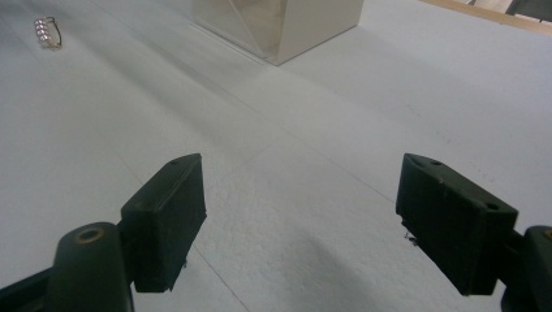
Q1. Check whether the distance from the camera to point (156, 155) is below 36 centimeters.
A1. Yep

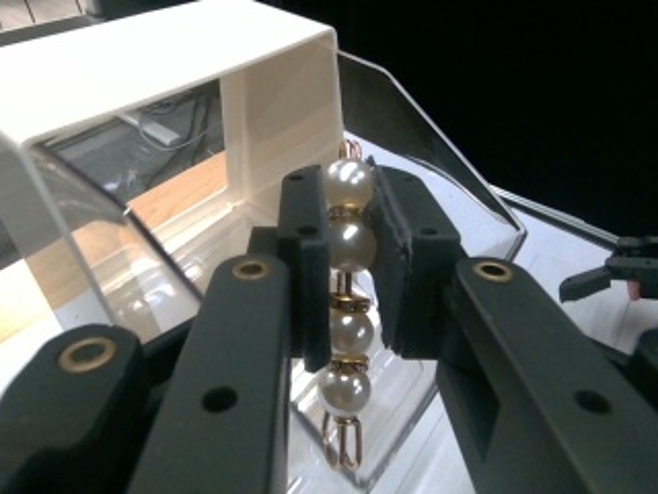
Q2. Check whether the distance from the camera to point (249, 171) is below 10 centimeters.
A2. Nope

